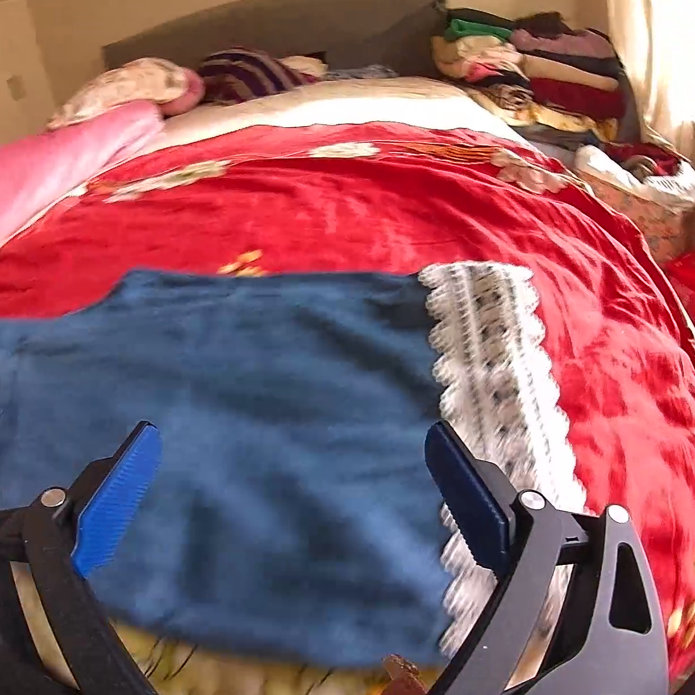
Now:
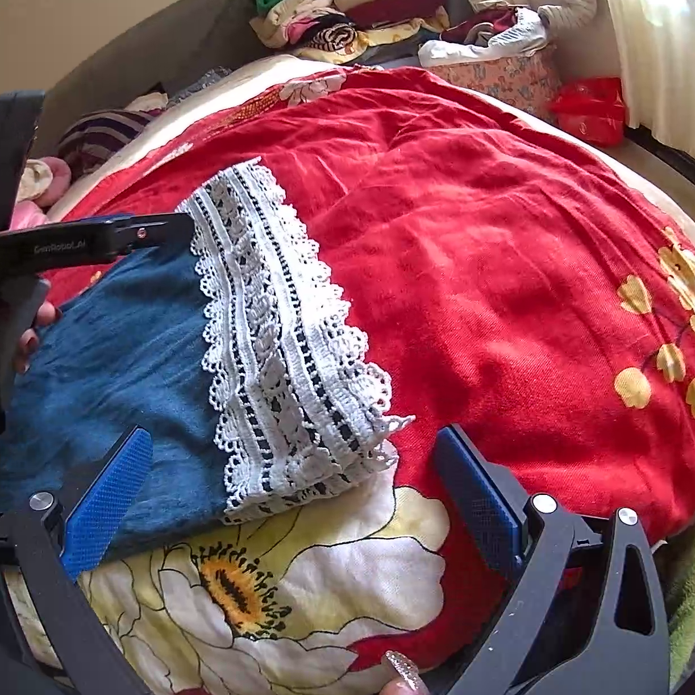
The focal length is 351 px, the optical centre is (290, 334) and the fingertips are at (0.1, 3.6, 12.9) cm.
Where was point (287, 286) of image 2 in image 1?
[548, 472]
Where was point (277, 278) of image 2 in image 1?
[538, 455]
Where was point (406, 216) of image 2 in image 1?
[620, 421]
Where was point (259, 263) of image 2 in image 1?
[518, 421]
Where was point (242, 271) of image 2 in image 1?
[494, 415]
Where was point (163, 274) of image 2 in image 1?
[388, 348]
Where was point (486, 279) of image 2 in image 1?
[647, 514]
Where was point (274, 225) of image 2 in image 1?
[536, 374]
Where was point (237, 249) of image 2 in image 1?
[492, 379]
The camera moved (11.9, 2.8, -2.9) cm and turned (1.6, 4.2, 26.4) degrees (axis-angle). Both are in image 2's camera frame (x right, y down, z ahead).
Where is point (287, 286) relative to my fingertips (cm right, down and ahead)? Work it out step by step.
Match in image 1: (548, 472)
Lens distortion: too large to triangulate
Depth ≈ 14.8 cm
Right of the camera = (x - centre x) × depth / focal length = (287 - 290) × 14.8 / 351 = -0.1 cm
Down from the camera = (y - centre y) × depth / focal length = (286 - 334) × 14.8 / 351 = -2.0 cm
From the fingertips = (right, down, depth) - fingertips = (-0.1, -2.0, 14.8) - (0.1, 3.6, 12.9) = (-0.2, -5.6, 1.9) cm
Would the fingertips close on that exact spot? no
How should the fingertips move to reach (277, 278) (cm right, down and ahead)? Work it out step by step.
Match in image 1: (538, 455)
Lens distortion: too large to triangulate
Depth ≈ 15.4 cm
Right of the camera = (x - centre x) × depth / focal length = (277 - 290) × 15.4 / 351 = -0.6 cm
Down from the camera = (y - centre y) × depth / focal length = (278 - 334) × 15.4 / 351 = -2.5 cm
From the fingertips = (right, down, depth) - fingertips = (-0.6, -2.5, 15.4) - (0.1, 3.6, 12.9) = (-0.7, -6.1, 2.5) cm
Would the fingertips close on that exact spot? no
